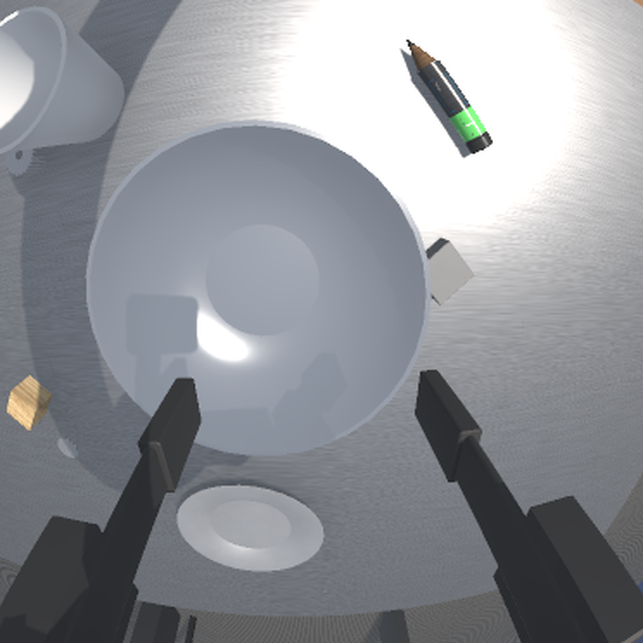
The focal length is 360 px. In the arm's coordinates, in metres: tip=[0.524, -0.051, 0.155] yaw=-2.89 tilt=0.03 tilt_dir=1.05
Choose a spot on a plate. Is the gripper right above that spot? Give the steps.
Plate: at (249, 528)
Going straight down, the gripper lands at: (306, 311)
Error right in the picture ~ -0.065 m
Error up in the picture ~ -0.232 m
Picture right, in the arm's axes = (cos(yaw), sin(yaw)) = (cos(-2.89), sin(-2.89)) = (-0.969, -0.249)
Picture up, in the arm's axes = (-sin(yaw), cos(yaw)) = (0.249, -0.969)
Move = error right * picture right + error up * picture up = -0.065 * (-0.969, -0.249) + (-0.232) * (0.249, -0.969) = (0.005, 0.241) m
Goal = tip + move = (0.524, -0.051) + (0.005, 0.241) = (0.529, 0.190) m
Length of the move = sqrt(0.005**2 + 0.241**2) = 0.241 m
Lined up (within 0.02 m)? 0.241 >= 0.02, so no
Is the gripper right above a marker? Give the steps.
Marker: at (452, 99)
Going straight down, the gripper lands at: (306, 311)
Error right in the picture ~ 0.095 m
Error up in the picture ~ 0.145 m
Picture right, in the arm's axes = (cos(yaw), sin(yaw)) = (cos(-2.89), sin(-2.89)) = (-0.969, -0.249)
Picture up, in the arm's axes = (-sin(yaw), cos(yaw)) = (0.249, -0.969)
Move = error right * picture right + error up * picture up = 0.095 * (-0.969, -0.249) + 0.145 * (0.249, -0.969) = (-0.056, -0.164) m
Goal = tip + move = (0.524, -0.051) + (-0.056, -0.164) = (0.468, -0.215) m
Length of the move = sqrt((-0.056)**2 + (-0.164)**2) = 0.173 m
Lined up (within 0.02 m)? 0.173 >= 0.02, so no
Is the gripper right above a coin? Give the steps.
Coin: at (68, 446)
Going straight down, the gripper lands at: (306, 311)
Error right in the picture ~ -0.248 m
Error up in the picture ~ -0.136 m
Picture right, in the arm's axes = (cos(yaw), sin(yaw)) = (cos(-2.89), sin(-2.89)) = (-0.969, -0.249)
Picture up, in the arm's axes = (-sin(yaw), cos(yaw)) = (0.249, -0.969)
Move = error right * picture right + error up * picture up = -0.248 * (-0.969, -0.249) + (-0.136) * (0.249, -0.969) = (0.206, 0.194) m
Goal = tip + move = (0.524, -0.051) + (0.206, 0.194) = (0.730, 0.143) m
Length of the move = sqrt(0.206**2 + 0.194**2) = 0.283 m
Lined up (within 0.02 m)? 0.283 >= 0.02, so no
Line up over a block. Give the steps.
Block: at (446, 270)
Going straight down, the gripper lands at: (306, 311)
Error right in the picture ~ 0.093 m
Error up in the picture ~ 0.031 m
Picture right, in the arm's axes = (cos(yaw), sin(yaw)) = (cos(-2.89), sin(-2.89)) = (-0.969, -0.249)
Picture up, in the arm's axes = (-sin(yaw), cos(yaw)) = (0.249, -0.969)
Move = error right * picture right + error up * picture up = 0.093 * (-0.969, -0.249) + 0.031 * (0.249, -0.969) = (-0.082, -0.053) m
Goal = tip + move = (0.524, -0.051) + (-0.082, -0.053) = (0.442, -0.104) m
Length of the move = sqrt((-0.082)**2 + (-0.053)**2) = 0.098 m
Lined up to begin with (within 0.02 m)? 0.098 >= 0.02, so no
